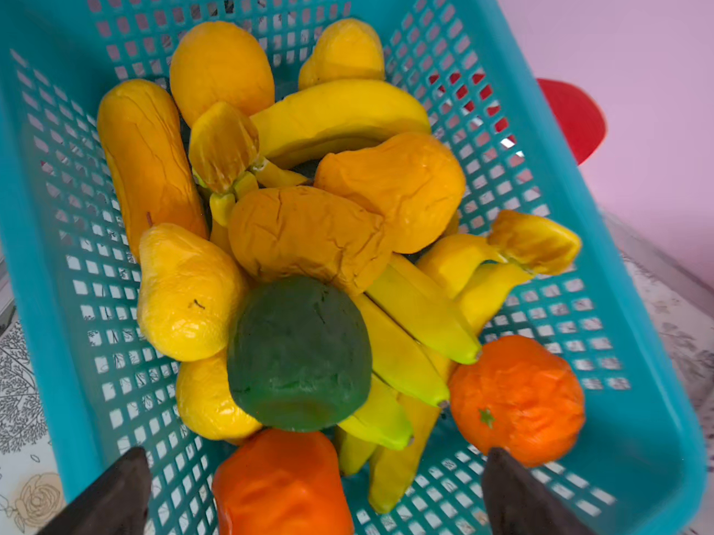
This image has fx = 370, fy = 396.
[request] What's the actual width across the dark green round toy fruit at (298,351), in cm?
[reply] 6.1 centimetres.
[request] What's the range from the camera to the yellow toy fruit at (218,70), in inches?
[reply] 8.3 inches.
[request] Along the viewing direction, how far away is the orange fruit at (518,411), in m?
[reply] 0.194 metres.
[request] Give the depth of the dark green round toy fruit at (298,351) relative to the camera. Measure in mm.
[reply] 149 millimetres.
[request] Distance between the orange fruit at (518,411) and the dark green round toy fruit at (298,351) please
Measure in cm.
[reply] 12.8 centimetres.
